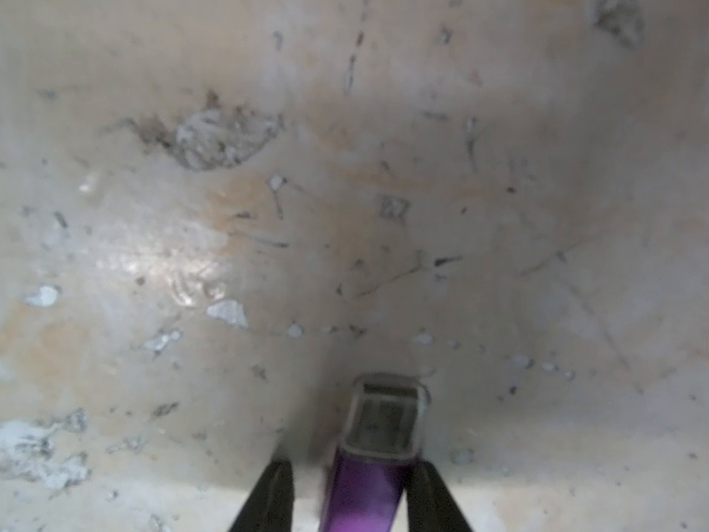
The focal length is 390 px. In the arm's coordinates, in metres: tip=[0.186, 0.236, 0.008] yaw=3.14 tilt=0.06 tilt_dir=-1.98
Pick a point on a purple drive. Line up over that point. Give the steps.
Purple drive: at (381, 437)
Spot straight below the gripper: (337, 486)
Offset right in the picture ~ 0.009 m
Offset up in the picture ~ 0.018 m
Picture right, in the arm's axes = (cos(yaw), sin(yaw)) = (cos(3.14), sin(3.14)) = (-1.000, 0.002)
Picture up, in the arm's axes = (-sin(yaw), cos(yaw)) = (-0.002, -1.000)
Move = offset right * picture right + offset up * picture up = 0.009 * (-1.000, 0.002) + 0.018 * (-0.002, -1.000) = (-0.009, -0.018) m
New position = tip + move = (0.186, 0.236) + (-0.009, -0.018) = (0.177, 0.218) m
Length of the move = sqrt((-0.009)**2 + (-0.018)**2) = 0.02012 m
Lined up already (within 0.02 m)? 0.02012 >= 0.02, so no
